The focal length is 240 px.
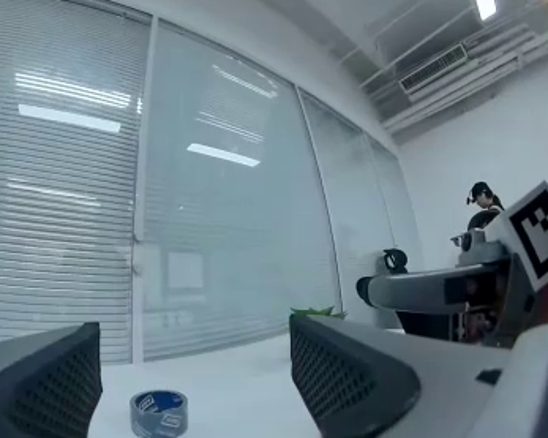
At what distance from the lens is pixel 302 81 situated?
1735 millimetres

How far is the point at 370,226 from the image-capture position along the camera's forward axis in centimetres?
183.2

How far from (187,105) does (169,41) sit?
1.379 feet

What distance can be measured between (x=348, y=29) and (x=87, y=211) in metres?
2.901

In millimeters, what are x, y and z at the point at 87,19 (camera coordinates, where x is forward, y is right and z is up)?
(624, -759, 911)

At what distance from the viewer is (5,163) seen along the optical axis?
0.371m

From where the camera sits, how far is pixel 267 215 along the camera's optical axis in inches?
42.02

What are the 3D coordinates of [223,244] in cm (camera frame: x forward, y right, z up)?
(86.6, -18.1, -9.5)

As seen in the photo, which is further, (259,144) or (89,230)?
(259,144)

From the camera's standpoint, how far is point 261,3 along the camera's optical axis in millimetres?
1820

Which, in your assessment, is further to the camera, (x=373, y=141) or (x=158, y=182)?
(x=373, y=141)

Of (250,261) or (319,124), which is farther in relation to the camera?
(319,124)

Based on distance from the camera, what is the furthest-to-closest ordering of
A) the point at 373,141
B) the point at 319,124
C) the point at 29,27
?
the point at 373,141 > the point at 319,124 > the point at 29,27

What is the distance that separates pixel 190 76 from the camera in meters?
0.956

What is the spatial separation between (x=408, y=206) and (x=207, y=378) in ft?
9.633

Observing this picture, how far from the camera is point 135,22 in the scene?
80.6 centimetres

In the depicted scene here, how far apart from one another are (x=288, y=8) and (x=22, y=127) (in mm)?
2625

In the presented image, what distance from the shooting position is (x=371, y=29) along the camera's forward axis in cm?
223.3

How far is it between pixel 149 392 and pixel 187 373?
9.06 inches

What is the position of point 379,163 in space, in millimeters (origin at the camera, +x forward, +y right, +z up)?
(2455, 1093, 535)

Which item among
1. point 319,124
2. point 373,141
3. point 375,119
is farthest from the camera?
point 375,119

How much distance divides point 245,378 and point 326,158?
138.7cm

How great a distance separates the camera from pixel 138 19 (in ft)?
2.690
